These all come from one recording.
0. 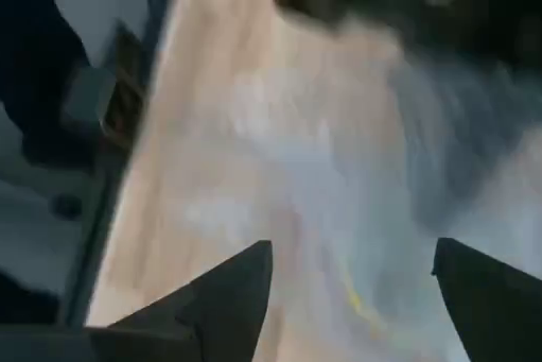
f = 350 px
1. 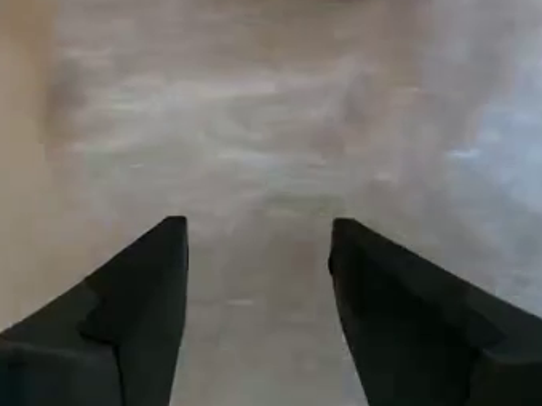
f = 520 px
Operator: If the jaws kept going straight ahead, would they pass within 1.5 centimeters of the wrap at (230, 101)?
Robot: no
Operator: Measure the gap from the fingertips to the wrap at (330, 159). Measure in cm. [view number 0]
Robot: roughly 18 centimeters
